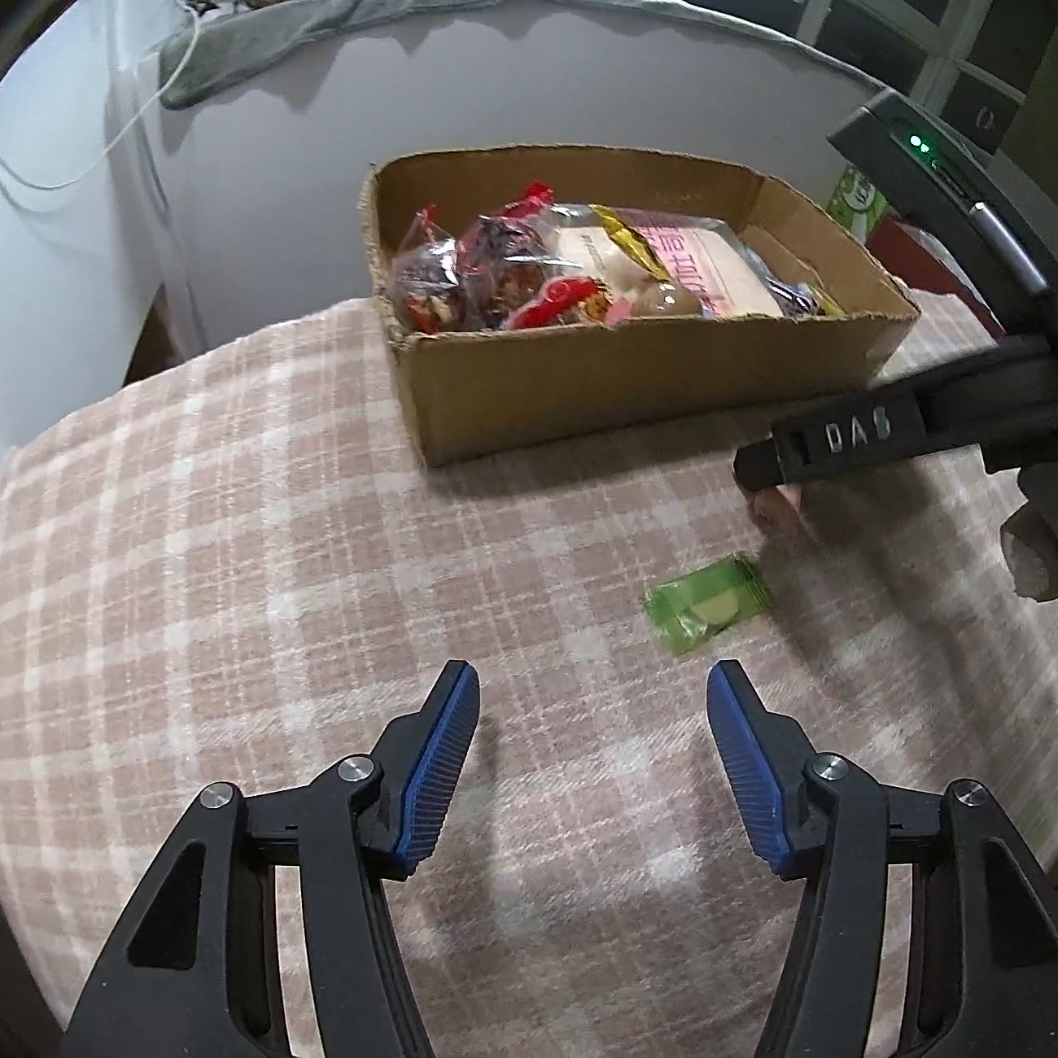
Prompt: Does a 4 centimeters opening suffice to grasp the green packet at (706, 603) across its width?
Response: Yes.

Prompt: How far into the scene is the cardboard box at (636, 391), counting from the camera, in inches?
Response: Looks like 7.2 inches.

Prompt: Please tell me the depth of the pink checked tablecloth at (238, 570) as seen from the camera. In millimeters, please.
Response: Approximately 149 millimeters.

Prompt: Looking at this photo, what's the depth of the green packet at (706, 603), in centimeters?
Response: 17.2 centimeters.

